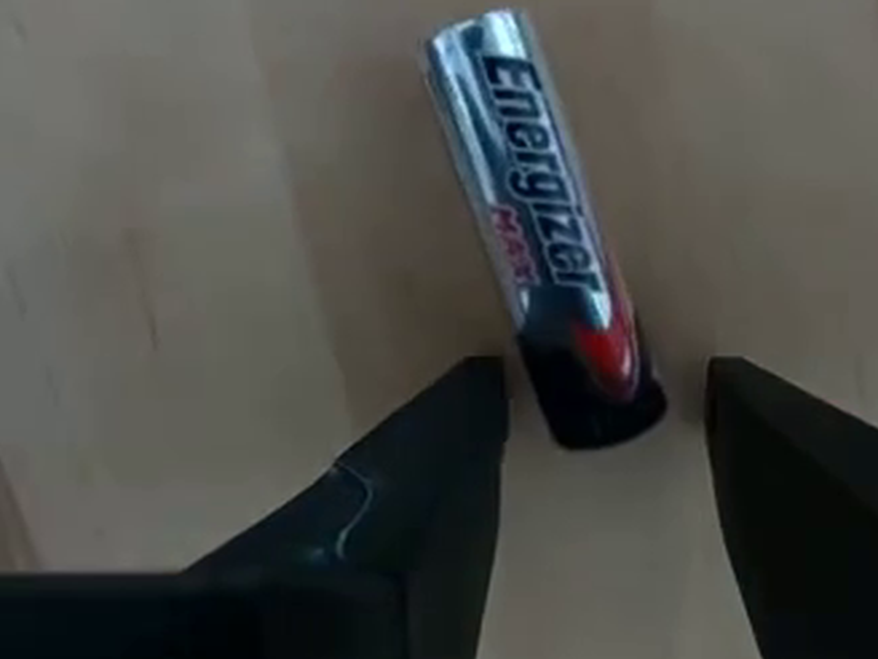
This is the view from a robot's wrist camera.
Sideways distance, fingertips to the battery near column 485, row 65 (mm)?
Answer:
left 13
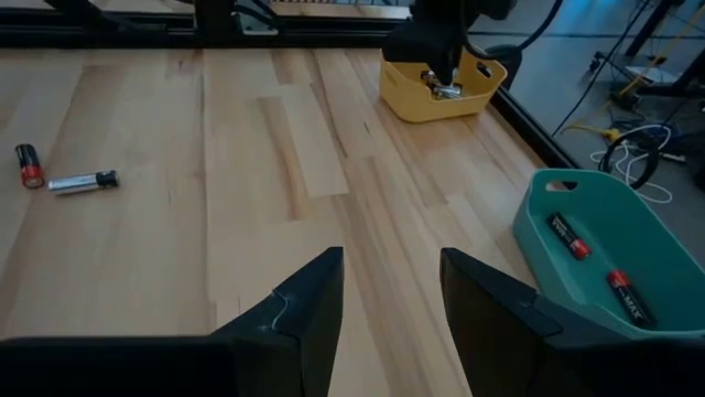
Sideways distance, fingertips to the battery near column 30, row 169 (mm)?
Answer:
left 293
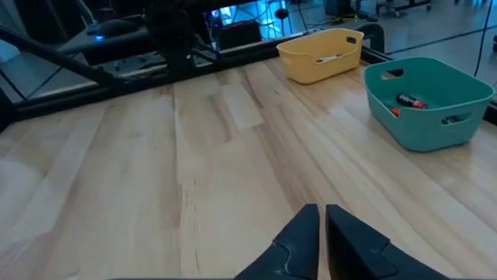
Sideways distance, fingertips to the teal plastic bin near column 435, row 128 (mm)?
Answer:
right 139
